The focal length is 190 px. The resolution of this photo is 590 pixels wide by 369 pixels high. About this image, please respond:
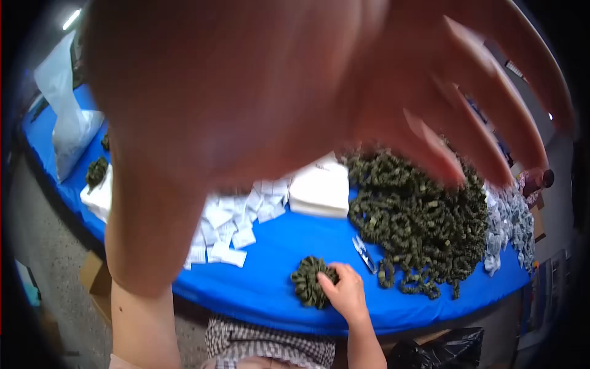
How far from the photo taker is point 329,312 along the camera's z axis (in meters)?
0.33

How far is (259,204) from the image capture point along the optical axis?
41.9cm

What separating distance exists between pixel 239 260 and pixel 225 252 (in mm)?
33

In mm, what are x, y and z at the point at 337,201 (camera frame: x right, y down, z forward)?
(96, 39, 443)

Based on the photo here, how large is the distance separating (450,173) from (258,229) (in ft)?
1.23

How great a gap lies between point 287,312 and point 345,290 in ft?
0.42

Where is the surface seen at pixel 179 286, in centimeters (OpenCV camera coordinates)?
(-24.8, 21.4, 30.2)

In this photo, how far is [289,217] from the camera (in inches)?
17.11

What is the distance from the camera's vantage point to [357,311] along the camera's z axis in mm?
272

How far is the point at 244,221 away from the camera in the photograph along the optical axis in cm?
40.0

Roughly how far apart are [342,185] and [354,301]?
27.4 centimetres

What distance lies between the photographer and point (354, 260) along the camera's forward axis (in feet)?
1.31

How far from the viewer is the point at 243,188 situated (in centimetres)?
39.3

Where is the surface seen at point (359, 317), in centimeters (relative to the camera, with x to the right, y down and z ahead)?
(11.3, 23.9, 26.6)

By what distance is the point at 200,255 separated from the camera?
1.091ft

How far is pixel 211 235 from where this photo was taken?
353 mm

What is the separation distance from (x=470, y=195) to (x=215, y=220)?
69.0 cm

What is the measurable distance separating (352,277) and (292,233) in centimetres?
16.4
